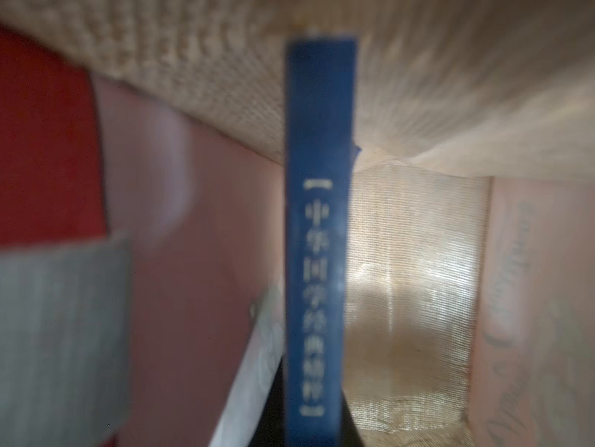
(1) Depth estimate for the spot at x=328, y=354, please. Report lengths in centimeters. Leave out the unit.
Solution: 5.2
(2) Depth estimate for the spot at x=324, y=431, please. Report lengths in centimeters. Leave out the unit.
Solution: 5.6
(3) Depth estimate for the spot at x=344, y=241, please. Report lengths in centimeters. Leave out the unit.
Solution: 4.7
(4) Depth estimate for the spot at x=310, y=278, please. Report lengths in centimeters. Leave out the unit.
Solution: 4.7
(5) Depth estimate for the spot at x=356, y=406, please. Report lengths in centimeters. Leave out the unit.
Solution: 27.0
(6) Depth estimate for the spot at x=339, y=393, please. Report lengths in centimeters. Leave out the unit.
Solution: 5.4
